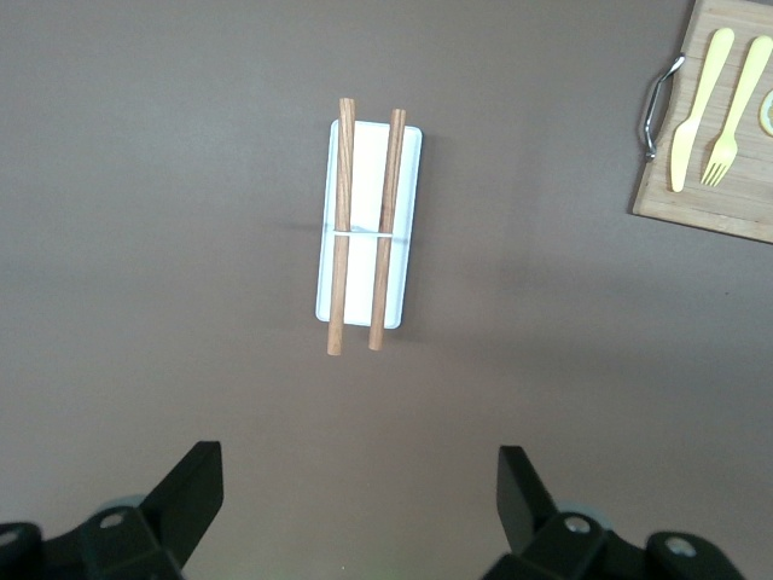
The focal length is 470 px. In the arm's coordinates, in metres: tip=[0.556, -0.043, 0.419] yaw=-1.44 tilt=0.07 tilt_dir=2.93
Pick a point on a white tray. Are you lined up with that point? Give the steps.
White tray: pixel (371, 135)
Where the gripper would land: (389, 295)
Gap right in the image ≈ -0.017 m
Gap up in the image ≈ 0.183 m
Image right, in the arm's axes = (cos(yaw), sin(yaw)) = (cos(-1.44), sin(-1.44)) = (0.130, -0.991)
Image up, in the arm's axes = (-sin(yaw), cos(yaw)) = (0.991, 0.130)
Move = gap right × image right + gap up × image up = -0.017 × (0.130, -0.991) + 0.183 × (0.991, 0.130) = (0.179, 0.041) m
Goal = tip + move = (0.556, -0.043) + (0.179, 0.041) = (0.735, -0.002) m
Length of the move = √(0.179² + 0.041²) = 0.184 m
Lined up (within 0.02 m)? 0.184 ≥ 0.02, so no
